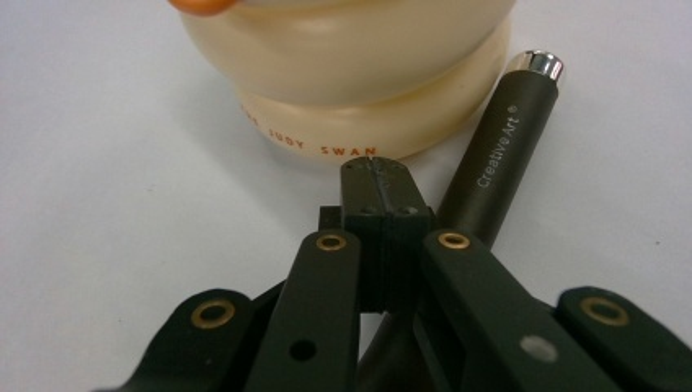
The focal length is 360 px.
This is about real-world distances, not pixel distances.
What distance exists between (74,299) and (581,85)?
207 mm

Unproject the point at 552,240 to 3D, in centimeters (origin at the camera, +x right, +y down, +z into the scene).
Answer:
(6.5, 1.4, 11.1)

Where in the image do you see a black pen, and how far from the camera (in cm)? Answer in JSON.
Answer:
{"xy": [501, 147], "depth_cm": 10.8}

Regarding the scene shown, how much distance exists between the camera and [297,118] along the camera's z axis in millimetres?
110

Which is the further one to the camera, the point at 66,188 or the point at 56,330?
the point at 66,188

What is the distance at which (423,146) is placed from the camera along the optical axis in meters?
0.12

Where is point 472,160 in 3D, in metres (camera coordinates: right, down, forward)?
(0.039, -0.011, 0.110)

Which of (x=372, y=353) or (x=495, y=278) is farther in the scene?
(x=372, y=353)

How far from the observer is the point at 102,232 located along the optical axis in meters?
0.14

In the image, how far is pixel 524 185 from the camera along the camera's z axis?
120 mm

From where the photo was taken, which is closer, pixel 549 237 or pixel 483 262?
pixel 483 262

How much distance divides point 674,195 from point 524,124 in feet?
0.17

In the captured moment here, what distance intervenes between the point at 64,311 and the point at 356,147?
0.411 feet

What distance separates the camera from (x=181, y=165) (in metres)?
0.15

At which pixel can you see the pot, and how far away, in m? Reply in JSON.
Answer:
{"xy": [351, 74], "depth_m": 0.085}

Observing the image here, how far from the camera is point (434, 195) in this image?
0.12m

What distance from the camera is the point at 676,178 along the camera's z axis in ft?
0.36

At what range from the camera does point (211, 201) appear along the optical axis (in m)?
0.14

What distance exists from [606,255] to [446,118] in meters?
0.06
